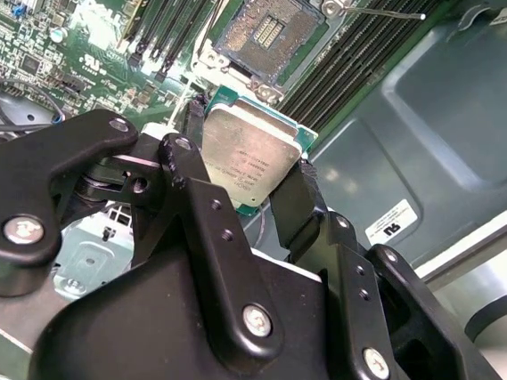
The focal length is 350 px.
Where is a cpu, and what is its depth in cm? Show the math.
Location: (249, 146)
Endpoints: (206, 112), (284, 177)
Size in pixels = √((284 − 206)² + (177 − 112)²) = 102 px
Actual size ≈ 4.6 cm
Depth = focal length × actual size ÷ size in pixels = 350 × 4.6 ÷ 102 = 15.8 cm
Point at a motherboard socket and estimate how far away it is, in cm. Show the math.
Location: (273, 24)
Endpoints: (239, 9), (294, 52)
Size in pixels = √((294 − 239)² + (52 − 9)²) = 70 px
Actual size ≈ 4.8 cm
Depth = focal length × actual size ÷ size in pixels = 350 × 4.8 ÷ 70 = 24.0 cm
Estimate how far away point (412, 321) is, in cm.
9.6
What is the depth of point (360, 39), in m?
0.24
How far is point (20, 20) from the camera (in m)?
0.24
